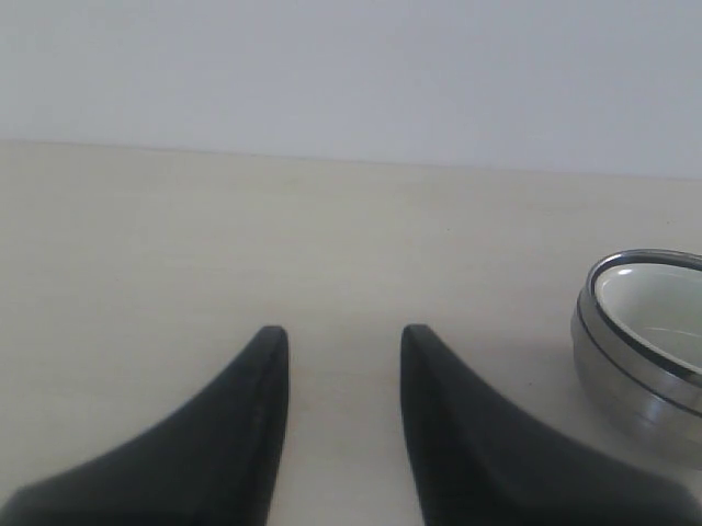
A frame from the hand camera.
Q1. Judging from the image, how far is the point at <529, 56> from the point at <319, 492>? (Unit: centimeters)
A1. Straight line: 51.5 centimeters.

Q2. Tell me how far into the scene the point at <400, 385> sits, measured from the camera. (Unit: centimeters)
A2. The depth is 36.2 centimeters.

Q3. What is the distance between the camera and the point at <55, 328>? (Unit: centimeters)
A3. The point at <55, 328> sits about 39.3 centimeters away.

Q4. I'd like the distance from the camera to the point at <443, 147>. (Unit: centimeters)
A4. The depth is 68.0 centimeters.

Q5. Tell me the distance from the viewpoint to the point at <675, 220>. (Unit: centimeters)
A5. Estimated at 60.2 centimeters.

